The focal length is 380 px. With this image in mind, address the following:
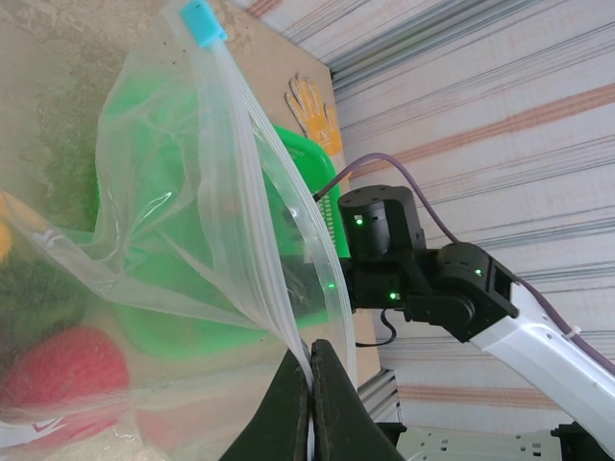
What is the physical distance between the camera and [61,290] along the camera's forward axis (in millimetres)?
335

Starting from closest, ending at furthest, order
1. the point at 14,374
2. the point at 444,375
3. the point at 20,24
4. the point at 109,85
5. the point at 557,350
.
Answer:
the point at 14,374
the point at 557,350
the point at 20,24
the point at 109,85
the point at 444,375

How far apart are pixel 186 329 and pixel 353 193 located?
23.2 cm

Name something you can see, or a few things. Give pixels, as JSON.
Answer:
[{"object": "zip-top bag", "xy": [193, 231]}]

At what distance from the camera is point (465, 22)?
0.771m

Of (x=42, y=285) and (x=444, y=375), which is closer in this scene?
(x=42, y=285)

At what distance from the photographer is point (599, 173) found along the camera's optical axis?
0.652 metres

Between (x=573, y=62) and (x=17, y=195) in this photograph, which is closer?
(x=17, y=195)

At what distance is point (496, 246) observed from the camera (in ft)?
2.433

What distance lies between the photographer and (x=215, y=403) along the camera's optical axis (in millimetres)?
445

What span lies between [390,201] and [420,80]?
60.7cm

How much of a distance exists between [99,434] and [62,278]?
14.8 centimetres

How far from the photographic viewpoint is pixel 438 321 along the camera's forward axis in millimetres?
337

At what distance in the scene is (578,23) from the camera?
67.1 centimetres

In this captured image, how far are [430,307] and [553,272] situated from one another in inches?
19.47

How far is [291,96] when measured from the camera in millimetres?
725

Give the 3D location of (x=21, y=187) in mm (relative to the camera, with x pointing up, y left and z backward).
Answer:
(36, 253, -332)

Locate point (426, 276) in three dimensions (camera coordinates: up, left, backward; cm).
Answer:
(-4.4, -11.1, -33.9)
